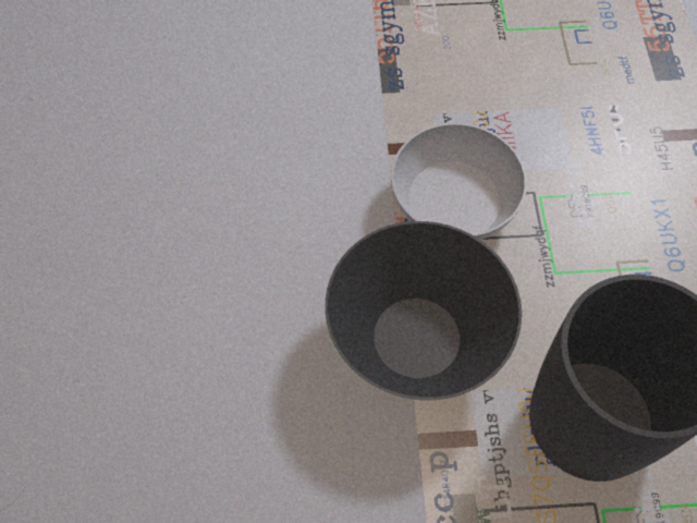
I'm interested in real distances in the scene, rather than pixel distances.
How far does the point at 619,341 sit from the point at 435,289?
5 in
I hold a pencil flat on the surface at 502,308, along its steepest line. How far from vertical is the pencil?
31°
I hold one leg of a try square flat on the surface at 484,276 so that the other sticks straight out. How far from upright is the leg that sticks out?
59°
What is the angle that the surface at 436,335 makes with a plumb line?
90°
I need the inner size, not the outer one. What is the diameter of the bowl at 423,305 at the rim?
5 in
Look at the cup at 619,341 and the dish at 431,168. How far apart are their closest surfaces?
4 in
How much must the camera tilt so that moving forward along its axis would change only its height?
28°
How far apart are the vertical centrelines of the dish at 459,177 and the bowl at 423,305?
5 in
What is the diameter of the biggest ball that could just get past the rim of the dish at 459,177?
4 in
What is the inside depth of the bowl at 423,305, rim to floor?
2 in
